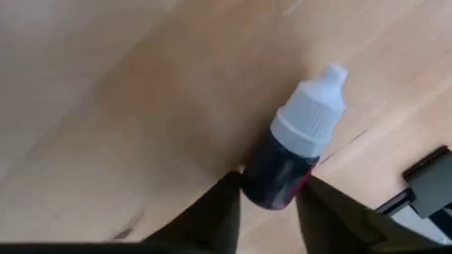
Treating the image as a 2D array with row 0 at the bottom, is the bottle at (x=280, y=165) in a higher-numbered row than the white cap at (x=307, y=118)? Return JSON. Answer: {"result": "no"}
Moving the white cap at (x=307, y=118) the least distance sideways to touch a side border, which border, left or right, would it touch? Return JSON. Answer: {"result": "right"}
